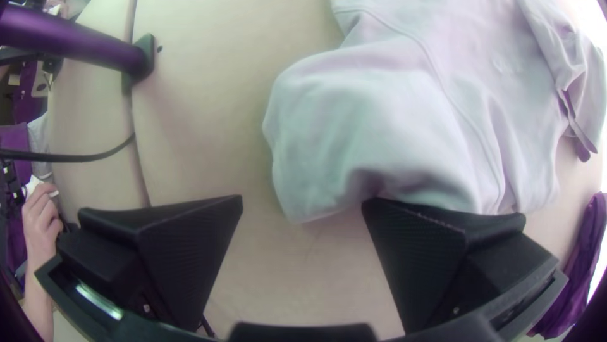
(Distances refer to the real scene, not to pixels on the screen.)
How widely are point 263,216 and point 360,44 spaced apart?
0.127 m

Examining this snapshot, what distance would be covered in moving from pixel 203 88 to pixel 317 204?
0.391 ft

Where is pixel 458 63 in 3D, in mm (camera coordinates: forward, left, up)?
(104, -97, 51)

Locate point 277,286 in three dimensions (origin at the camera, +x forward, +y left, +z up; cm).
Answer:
(14.8, 2.2, -11.4)

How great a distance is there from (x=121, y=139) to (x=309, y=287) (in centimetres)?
22.3

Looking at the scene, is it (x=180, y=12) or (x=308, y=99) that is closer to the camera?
(x=308, y=99)

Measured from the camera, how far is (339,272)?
0.141 meters

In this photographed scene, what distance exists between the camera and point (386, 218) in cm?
8.8

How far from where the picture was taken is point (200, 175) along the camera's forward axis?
5.93 inches

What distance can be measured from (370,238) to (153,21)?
275 mm

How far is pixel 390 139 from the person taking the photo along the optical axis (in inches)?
3.02

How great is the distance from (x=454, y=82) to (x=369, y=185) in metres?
0.083

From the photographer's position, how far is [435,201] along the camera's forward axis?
0.243 feet

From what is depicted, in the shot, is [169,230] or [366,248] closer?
[169,230]

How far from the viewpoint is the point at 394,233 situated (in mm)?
80

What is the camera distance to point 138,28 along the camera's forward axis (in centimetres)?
15.5

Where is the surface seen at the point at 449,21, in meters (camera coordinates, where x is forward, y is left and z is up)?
(0.110, -0.103, 0.088)

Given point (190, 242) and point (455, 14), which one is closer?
point (190, 242)

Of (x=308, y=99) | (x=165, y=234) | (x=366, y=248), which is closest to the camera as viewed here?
(x=165, y=234)

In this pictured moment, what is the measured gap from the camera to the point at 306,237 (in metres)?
0.143

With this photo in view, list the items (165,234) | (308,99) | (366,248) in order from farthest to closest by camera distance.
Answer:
(366,248), (308,99), (165,234)

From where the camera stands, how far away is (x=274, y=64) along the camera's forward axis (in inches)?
5.52

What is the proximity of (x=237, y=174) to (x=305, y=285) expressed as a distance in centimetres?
10.2
